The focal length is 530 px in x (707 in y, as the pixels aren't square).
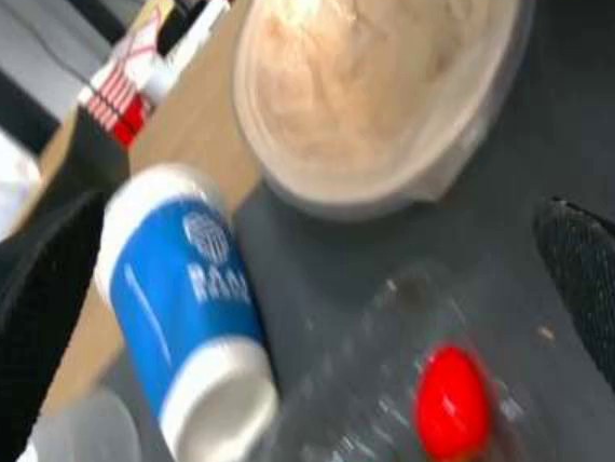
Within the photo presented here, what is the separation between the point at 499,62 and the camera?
0.196 meters

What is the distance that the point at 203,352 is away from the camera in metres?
0.261

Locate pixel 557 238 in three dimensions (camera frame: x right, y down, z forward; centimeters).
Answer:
(5.3, 0.1, 11.6)

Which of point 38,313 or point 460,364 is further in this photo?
point 460,364

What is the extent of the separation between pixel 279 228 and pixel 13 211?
33.8cm

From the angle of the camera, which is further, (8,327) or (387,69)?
(387,69)

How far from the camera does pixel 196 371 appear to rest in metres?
0.257

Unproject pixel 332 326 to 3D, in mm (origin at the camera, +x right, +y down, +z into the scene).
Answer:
(13, 38, 285)

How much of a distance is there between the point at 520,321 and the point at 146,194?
0.212 meters

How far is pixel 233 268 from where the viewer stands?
30.0cm

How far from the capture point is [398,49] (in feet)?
1.012

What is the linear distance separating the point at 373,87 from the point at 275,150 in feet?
0.257

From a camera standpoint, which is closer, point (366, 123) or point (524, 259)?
point (524, 259)

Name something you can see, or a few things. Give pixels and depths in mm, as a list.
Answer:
- beige pulp bowl [383, 28]: 317 mm
- blue-and-white paper cup [186, 313]: 273 mm

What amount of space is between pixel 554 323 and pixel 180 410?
0.551 ft

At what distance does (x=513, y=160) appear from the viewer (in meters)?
0.248

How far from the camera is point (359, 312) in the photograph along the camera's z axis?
27.7 cm

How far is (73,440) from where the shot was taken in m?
0.315
